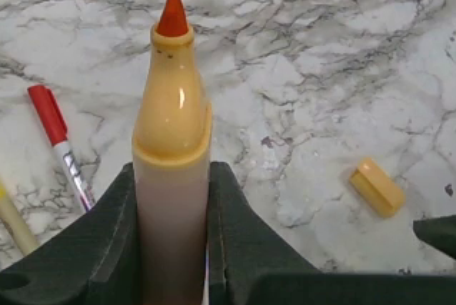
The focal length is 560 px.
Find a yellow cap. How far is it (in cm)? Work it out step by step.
Pixel: (382, 194)
Edges: (357, 169), (398, 210)
Apparent span = √((398 - 357)² + (210 - 169)²) = 58 px
True span ≈ 4.0 cm
Depth = focal length × true span / apparent span = 560 × 4.0 / 58 = 38.6 cm
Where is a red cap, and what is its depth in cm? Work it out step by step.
Pixel: (43, 98)
Edges: (35, 86), (63, 141)
Apparent span = √((63 - 35)² + (141 - 86)²) = 62 px
True span ≈ 4.0 cm
Depth = focal length × true span / apparent span = 560 × 4.0 / 62 = 36.1 cm
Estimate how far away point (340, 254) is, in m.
0.392
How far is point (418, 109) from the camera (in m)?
0.453
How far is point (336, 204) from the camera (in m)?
0.404
